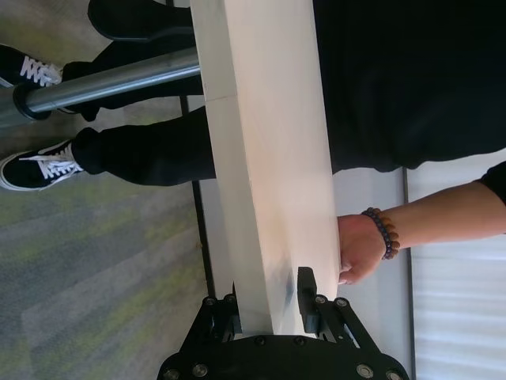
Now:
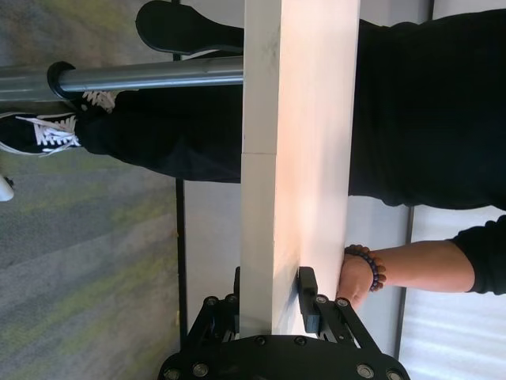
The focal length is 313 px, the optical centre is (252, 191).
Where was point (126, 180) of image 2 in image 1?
[153, 202]
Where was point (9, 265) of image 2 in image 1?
[75, 284]
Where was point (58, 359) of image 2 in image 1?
[118, 361]
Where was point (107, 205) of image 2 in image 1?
[141, 225]
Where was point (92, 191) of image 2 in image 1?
[128, 215]
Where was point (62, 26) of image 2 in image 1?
hidden
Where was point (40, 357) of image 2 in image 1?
[105, 359]
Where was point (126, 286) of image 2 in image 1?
[164, 295]
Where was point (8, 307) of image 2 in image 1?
[77, 318]
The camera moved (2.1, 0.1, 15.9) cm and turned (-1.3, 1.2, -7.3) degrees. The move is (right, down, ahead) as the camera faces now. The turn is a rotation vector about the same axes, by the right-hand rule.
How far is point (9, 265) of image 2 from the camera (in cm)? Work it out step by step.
Same point in image 1: (75, 284)
Lens distortion: small
Corrected for the turn = (75, 284) rotated by (1.3, -1.2, 7.3) degrees = (57, 254)
Disparity in x = 57 - 9 = 48 px
Pixels from centre = 57 - 252 = -195 px
Depth = (focal length * move right - pixels from centre * move ahead) / disparity = (313 * 2.1 - (-195) * 15.9) / 48 = (657.3 - (-3100.5)) / 48 = 3757.8 / 48 = 78.3 cm
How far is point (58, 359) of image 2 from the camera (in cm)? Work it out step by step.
Same point in image 1: (118, 361)
Lens distortion: small
Corrected for the turn = (118, 361) rotated by (1.3, -1.2, 7.3) degrees = (92, 335)
Disparity in x = 92 - 58 = 34 px
Pixels from centre = 92 - 252 = -160 px
Depth = (focal length * move right - pixels from centre * move ahead) / disparity = (313 * 2.1 - (-160) * 15.9) / 34 = (657.3 - (-2544)) / 34 = 3201.3 / 34 = 94.2 cm
